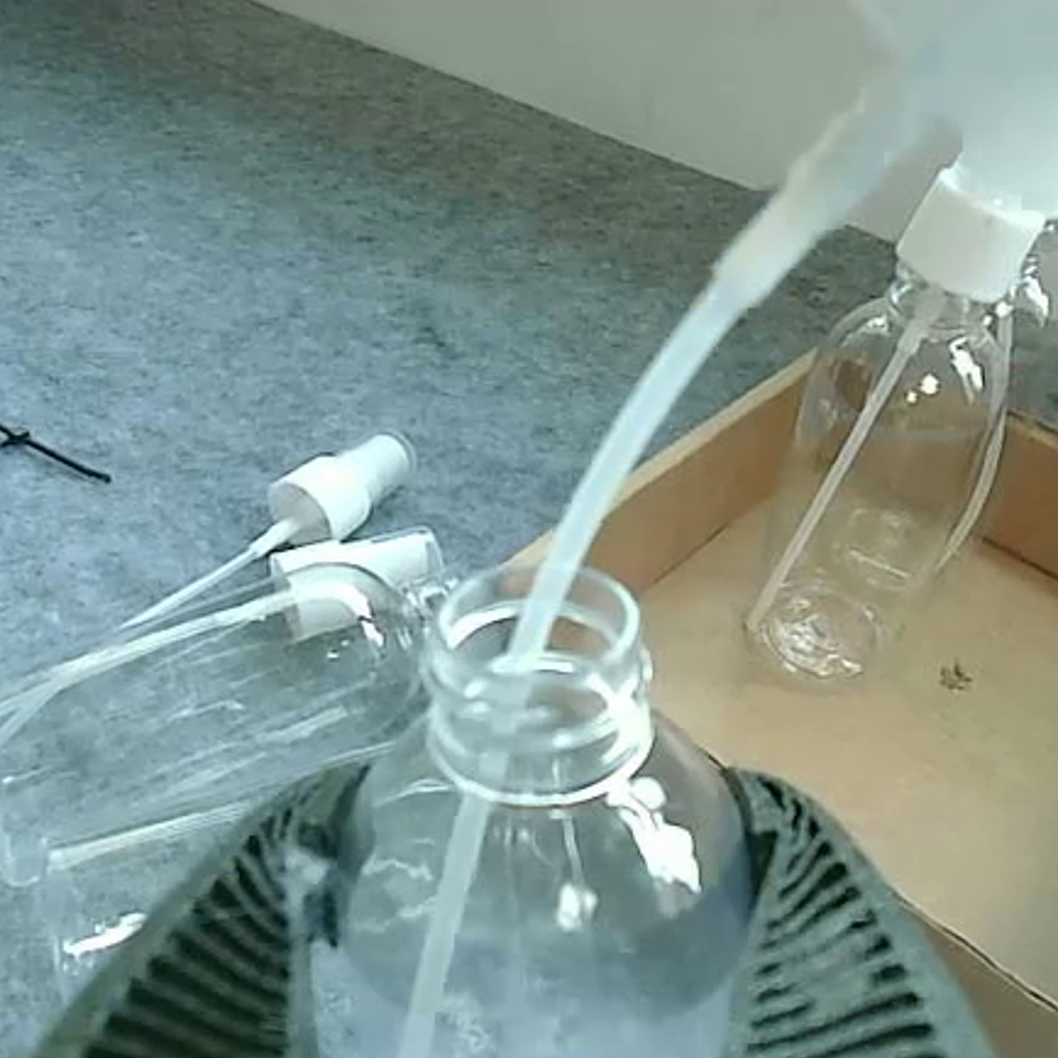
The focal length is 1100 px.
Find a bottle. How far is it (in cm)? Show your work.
Position in the image: (885, 477)
Opposite edges: (802, 402), (993, 455)
Apparent size = sqrt((993 - 802)^2 + (455 - 402)^2) = 198 px
True size ≈ 4.3 cm
Distance from the camera = focal length * true size / apparent size = 1100 * 4.3 / 198 = 23.9 cm
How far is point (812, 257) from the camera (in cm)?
44.7
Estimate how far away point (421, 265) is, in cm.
41.9
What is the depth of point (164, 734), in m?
0.254
